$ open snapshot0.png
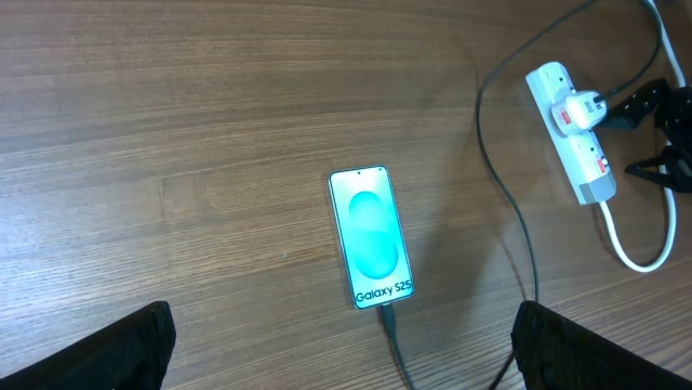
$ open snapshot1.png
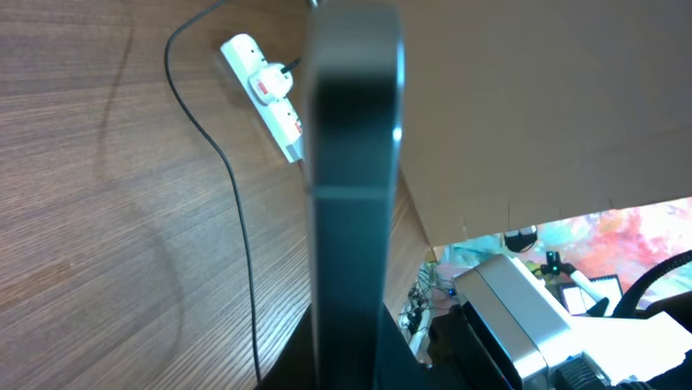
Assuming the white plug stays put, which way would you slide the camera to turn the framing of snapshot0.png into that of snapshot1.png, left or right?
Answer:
Right
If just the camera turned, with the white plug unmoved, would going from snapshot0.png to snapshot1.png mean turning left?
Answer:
No
